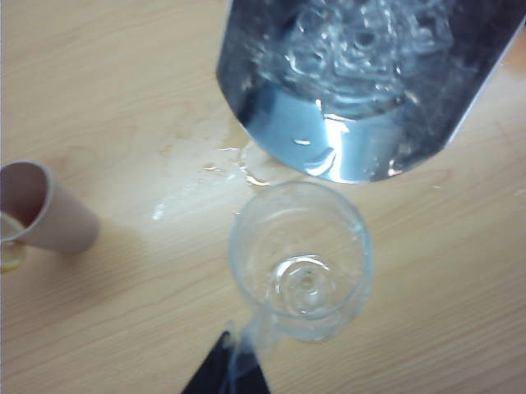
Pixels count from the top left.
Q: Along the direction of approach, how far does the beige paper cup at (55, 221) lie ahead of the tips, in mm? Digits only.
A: 216
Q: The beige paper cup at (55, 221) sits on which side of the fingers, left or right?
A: left
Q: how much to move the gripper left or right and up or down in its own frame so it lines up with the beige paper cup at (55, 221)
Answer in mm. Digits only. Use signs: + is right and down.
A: -184, 101
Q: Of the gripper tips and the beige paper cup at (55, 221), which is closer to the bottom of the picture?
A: the gripper tips
